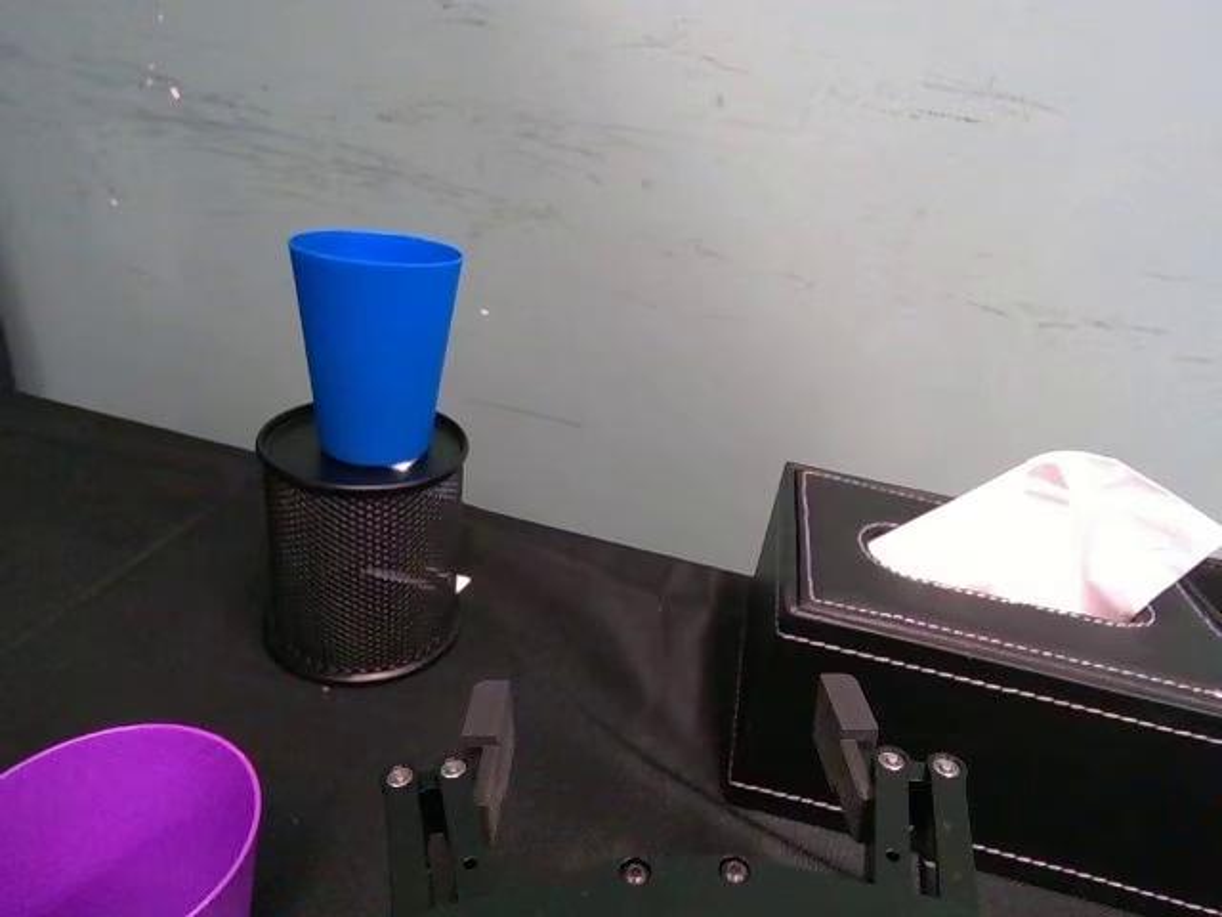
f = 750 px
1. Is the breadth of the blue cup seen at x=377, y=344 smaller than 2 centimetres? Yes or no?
no
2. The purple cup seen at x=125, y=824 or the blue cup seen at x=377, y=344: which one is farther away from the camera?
the blue cup
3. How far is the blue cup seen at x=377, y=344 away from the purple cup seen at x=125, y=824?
16.1 centimetres
